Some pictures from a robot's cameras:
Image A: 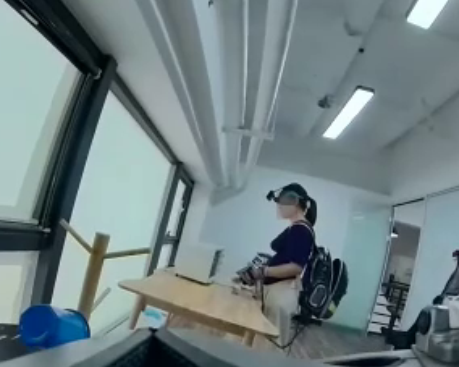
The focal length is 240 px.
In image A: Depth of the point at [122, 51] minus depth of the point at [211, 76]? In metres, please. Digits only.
-0.52
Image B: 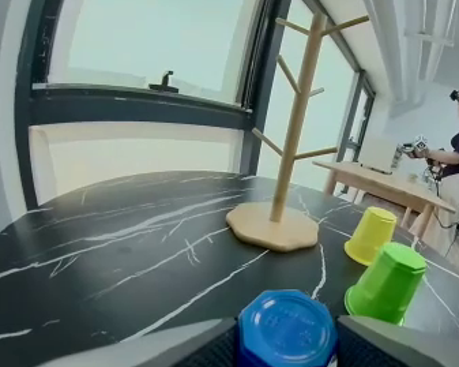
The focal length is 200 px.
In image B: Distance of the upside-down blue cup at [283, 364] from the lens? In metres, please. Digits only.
0.07
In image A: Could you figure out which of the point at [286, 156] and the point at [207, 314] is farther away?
point at [286, 156]
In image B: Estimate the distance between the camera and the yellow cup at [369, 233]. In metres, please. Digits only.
0.24
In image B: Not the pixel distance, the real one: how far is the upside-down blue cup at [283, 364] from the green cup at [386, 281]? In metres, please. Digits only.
0.13
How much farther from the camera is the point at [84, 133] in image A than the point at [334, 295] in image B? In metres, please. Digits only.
0.73
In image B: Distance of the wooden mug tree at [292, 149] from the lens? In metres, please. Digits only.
0.30
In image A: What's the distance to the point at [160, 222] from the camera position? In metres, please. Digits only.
2.52
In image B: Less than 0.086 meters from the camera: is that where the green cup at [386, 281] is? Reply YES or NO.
NO
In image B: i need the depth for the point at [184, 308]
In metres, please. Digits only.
0.17
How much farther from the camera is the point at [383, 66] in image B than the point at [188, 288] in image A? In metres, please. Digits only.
0.26
